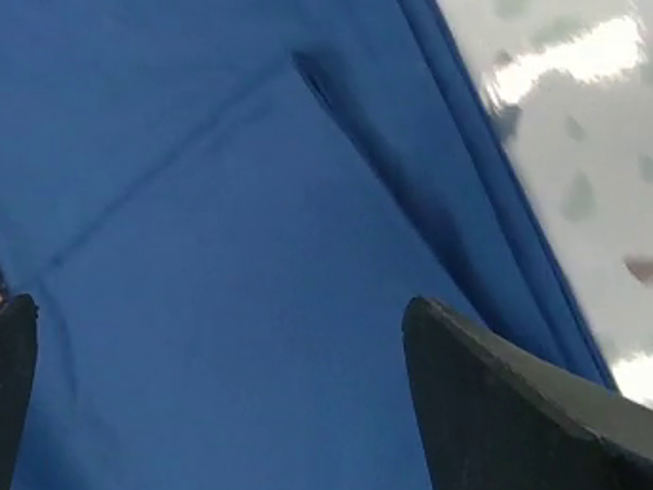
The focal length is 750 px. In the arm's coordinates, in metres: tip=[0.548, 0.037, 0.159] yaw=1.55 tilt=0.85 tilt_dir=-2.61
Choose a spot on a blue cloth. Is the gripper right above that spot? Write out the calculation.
Blue cloth: pixel (176, 79)
Going straight down, the gripper lands at: (426, 214)
Gap right in the image ≈ -0.104 m
Gap up in the image ≈ 0.048 m
Image right, in the arm's axes = (cos(yaw), sin(yaw)) = (cos(1.55), sin(1.55)) = (0.021, 1.000)
Image up, in the arm's axes = (-sin(yaw), cos(yaw)) = (-1.000, 0.021)
Move = gap right × image right + gap up × image up = -0.104 × (0.021, 1.000) + 0.048 × (-1.000, 0.021) = (-0.050, -0.103) m
New position = tip + move = (0.548, 0.037) + (-0.050, -0.103) = (0.498, -0.066) m
Length of the move = √((-0.050)² + (-0.103)²) = 0.114 m
Lined up (within 0.02 m)? 0.114 ≥ 0.02, so no
